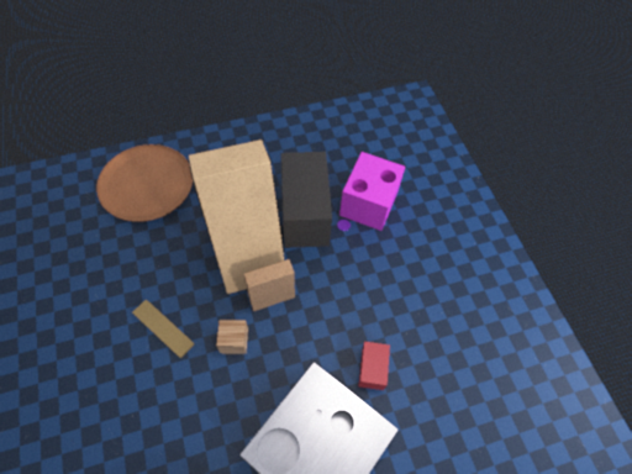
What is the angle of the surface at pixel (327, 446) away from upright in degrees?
approx. 90°
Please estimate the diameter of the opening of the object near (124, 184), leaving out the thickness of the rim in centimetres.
approx. 13.6 cm
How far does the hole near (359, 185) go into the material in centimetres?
approx. 2.0 cm
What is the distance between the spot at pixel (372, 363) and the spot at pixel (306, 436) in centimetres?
approx. 11.4 cm
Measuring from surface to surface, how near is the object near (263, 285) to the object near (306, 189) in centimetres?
approx. 5.6 cm
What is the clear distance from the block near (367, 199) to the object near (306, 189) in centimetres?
approx. 1.9 cm
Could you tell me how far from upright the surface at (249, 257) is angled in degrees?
approx. 14°
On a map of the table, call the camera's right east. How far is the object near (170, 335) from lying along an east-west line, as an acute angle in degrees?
approx. 40°
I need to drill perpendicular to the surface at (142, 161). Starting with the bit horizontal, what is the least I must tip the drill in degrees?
approx. 89°
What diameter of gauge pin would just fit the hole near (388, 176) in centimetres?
approx. 2.2 cm
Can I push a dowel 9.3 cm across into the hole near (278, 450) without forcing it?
no
